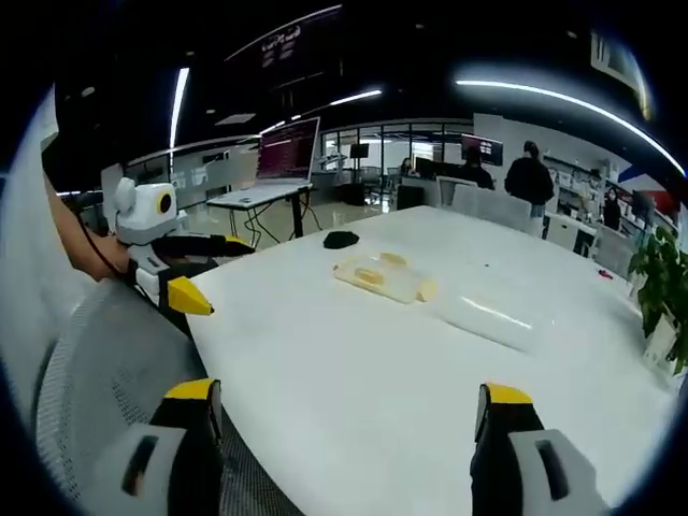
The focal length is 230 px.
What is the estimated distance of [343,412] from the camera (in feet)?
0.659

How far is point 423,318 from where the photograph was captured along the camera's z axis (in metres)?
0.332

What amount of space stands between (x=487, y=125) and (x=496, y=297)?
531.6 cm

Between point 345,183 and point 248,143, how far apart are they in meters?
2.644

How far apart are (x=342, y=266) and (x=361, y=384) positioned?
0.295 meters

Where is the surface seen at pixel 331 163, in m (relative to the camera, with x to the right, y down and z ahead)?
(-0.327, -2.691, 4.991)

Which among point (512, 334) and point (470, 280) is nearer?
point (512, 334)

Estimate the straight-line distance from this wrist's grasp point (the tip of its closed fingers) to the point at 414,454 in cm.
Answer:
12.3

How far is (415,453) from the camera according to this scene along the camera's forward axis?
6.03 inches

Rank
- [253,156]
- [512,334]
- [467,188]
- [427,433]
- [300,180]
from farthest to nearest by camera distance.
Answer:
[253,156], [467,188], [300,180], [512,334], [427,433]

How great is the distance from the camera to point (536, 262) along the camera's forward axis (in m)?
0.511

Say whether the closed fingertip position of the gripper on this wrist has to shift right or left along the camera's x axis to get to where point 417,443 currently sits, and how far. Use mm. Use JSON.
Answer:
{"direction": "right", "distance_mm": 57}

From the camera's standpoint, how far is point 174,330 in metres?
0.265

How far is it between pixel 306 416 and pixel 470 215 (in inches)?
45.73

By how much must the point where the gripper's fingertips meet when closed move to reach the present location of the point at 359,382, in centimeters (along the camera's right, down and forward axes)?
(0.5, 6.5, 10.8)

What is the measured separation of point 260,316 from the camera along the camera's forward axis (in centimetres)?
34.4

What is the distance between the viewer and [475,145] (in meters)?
2.234

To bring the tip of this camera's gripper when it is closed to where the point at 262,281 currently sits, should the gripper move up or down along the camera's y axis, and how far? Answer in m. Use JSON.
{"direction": "up", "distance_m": 0.044}

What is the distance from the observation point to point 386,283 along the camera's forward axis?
0.417 meters

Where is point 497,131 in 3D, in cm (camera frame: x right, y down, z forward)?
(327.9, -310.7, 331.4)

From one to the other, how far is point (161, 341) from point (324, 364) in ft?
0.774

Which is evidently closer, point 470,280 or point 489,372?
point 489,372

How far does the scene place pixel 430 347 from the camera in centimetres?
27.6

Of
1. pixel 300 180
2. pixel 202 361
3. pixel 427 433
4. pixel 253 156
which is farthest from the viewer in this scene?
pixel 253 156

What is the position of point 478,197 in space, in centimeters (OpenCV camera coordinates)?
(69.9, -41.0, 98.6)

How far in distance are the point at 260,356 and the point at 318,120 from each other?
2.298ft

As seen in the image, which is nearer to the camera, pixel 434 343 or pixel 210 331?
pixel 434 343
